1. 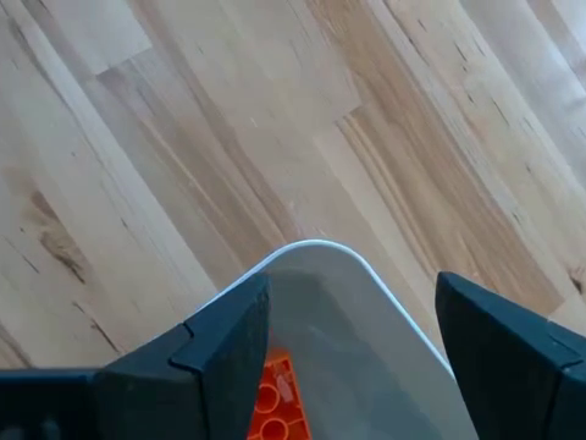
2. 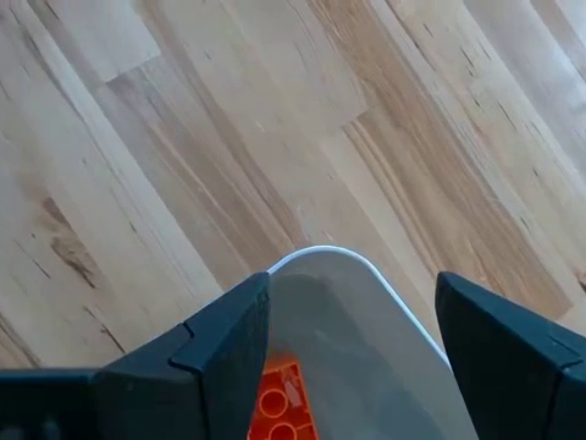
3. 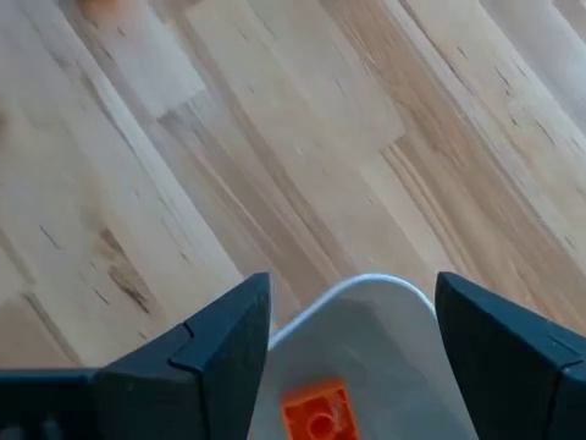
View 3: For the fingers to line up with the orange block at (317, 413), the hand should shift 1.2cm left.
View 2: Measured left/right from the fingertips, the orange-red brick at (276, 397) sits 3.2cm left.
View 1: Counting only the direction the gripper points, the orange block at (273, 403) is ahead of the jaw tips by 5.1cm.
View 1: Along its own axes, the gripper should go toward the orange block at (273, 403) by 3.3cm left and 9.3cm down.
